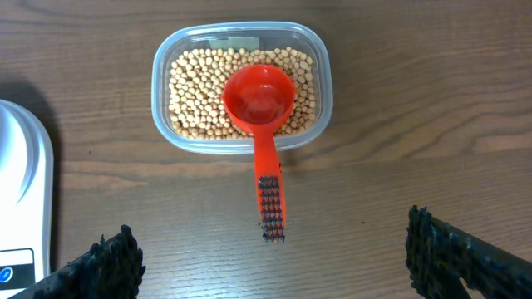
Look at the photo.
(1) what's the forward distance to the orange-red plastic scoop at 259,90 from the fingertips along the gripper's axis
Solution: Estimated 20 centimetres.
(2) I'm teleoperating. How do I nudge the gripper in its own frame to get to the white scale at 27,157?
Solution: The gripper should go 24 centimetres to the left, 5 centimetres down and 17 centimetres forward.
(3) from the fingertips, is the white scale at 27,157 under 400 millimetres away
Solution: yes
